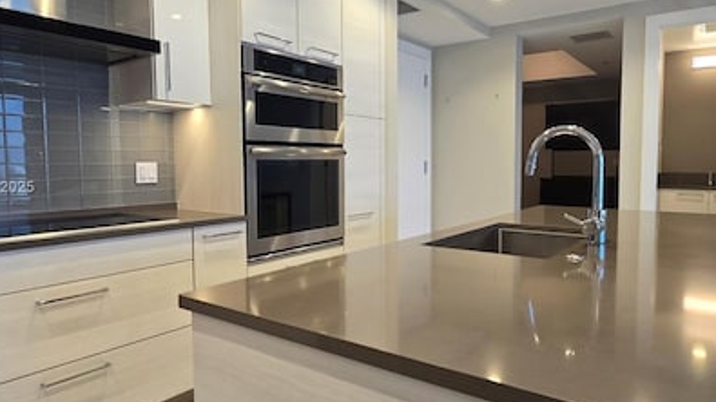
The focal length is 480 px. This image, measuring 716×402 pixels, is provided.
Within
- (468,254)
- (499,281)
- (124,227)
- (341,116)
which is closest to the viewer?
(499,281)

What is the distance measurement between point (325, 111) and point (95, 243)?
139 cm

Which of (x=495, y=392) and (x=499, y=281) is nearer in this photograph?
(x=495, y=392)

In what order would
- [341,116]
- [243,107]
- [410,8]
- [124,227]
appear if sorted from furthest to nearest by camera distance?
[410,8] → [341,116] → [243,107] → [124,227]

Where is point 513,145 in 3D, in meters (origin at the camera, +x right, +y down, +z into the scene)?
(1.51, -0.54, 4.47)

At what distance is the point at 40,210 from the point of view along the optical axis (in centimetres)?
222

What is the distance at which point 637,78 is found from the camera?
3796 mm

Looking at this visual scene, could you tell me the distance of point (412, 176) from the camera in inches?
188

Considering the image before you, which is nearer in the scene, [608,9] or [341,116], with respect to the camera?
[341,116]

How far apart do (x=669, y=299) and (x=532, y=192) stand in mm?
7159

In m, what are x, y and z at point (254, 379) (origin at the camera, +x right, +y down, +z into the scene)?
(-0.18, 0.31, 0.86)

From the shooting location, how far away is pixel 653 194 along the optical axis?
3780 millimetres

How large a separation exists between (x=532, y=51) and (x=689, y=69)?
1718 millimetres

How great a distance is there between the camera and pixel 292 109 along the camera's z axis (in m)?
2.57

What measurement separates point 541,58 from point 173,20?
5622mm

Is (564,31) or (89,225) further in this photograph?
(564,31)

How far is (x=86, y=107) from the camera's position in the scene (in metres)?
2.37

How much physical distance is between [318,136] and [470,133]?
2493 mm

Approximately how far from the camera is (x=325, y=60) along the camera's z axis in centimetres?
276

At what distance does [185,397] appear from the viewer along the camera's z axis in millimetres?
2177

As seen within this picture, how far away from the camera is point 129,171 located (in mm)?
2522

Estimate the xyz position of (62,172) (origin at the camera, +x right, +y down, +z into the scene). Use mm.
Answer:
(-1377, -136, 2301)

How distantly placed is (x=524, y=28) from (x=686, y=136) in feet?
7.90
